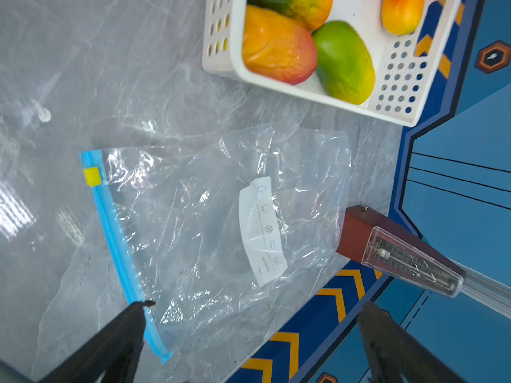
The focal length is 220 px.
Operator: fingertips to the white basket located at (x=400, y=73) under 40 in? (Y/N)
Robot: Y.
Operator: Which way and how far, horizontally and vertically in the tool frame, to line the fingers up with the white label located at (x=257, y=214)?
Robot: 0.5 cm right, 7.4 cm down.
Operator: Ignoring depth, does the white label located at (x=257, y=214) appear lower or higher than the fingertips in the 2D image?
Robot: Higher.
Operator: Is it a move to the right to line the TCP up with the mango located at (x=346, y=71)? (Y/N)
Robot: Y.
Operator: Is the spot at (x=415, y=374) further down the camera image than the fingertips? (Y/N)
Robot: Y.
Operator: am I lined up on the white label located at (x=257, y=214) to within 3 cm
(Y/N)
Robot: N.
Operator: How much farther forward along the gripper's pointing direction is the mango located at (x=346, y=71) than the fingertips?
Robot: ~23.0 cm.
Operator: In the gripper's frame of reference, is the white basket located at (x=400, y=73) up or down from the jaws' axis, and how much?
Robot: 8.8 cm up.
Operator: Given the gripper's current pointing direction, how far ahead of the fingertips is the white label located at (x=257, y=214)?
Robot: ~19.0 cm.
